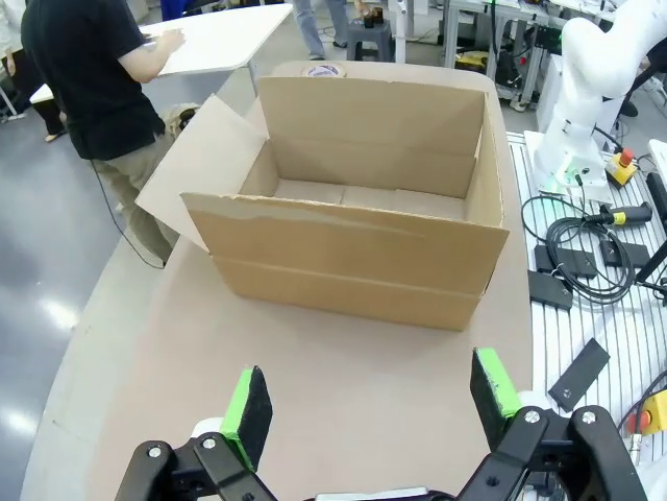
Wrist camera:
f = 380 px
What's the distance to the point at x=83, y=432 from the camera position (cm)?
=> approx. 127.2 cm
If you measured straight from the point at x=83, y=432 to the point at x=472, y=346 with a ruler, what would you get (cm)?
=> approx. 163.4 cm
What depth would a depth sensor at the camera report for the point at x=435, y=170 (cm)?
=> approx. 60.5 cm
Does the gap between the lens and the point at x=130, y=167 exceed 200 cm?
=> no
